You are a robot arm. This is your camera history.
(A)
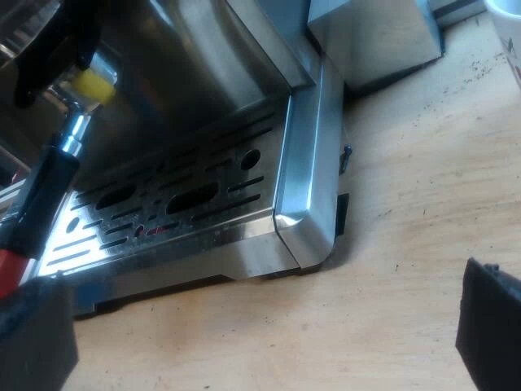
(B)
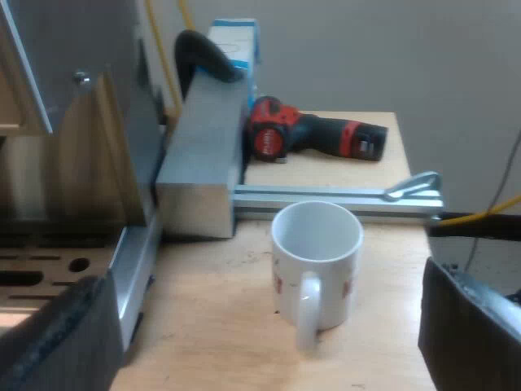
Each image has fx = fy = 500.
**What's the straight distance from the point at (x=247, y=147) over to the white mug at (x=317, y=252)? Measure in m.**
approximately 0.25 m

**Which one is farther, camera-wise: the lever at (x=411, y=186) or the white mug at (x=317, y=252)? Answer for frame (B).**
the lever

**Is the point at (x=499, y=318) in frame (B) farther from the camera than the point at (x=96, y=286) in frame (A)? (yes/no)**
no

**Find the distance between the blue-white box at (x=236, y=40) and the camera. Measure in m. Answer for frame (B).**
approximately 0.83 m

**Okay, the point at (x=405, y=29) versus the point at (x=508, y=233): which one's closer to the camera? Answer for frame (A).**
the point at (x=508, y=233)

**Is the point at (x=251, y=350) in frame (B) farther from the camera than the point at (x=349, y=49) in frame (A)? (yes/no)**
yes

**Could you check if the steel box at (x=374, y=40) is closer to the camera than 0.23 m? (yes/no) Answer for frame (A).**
no

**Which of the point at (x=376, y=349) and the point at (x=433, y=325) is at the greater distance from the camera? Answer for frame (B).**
the point at (x=376, y=349)

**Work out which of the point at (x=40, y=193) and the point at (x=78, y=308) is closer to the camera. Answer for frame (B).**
the point at (x=78, y=308)

